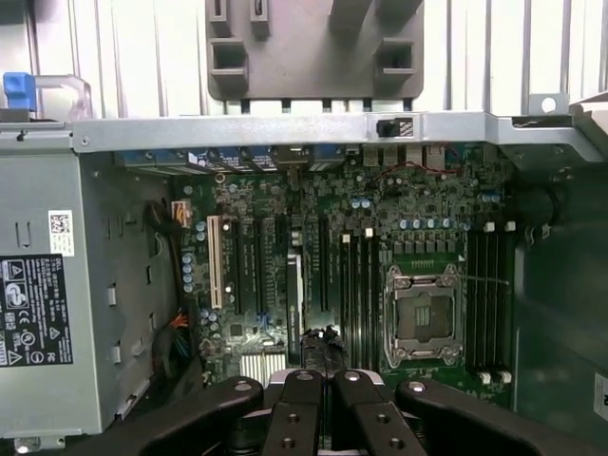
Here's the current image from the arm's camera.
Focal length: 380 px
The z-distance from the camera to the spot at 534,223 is 13 in.
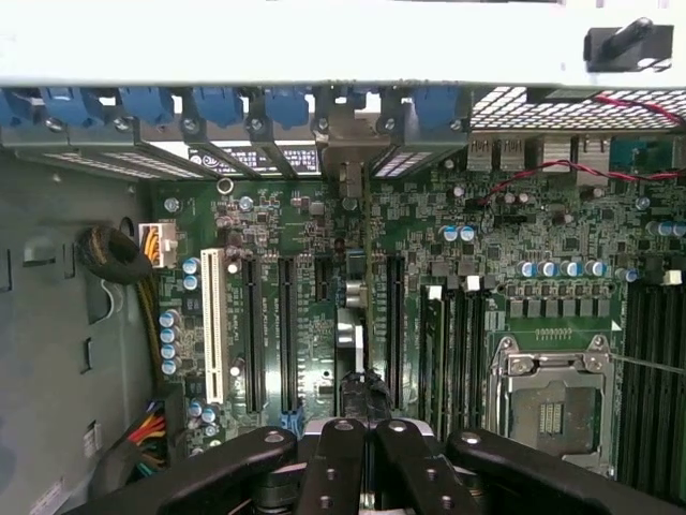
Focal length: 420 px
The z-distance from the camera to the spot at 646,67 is 4 in.
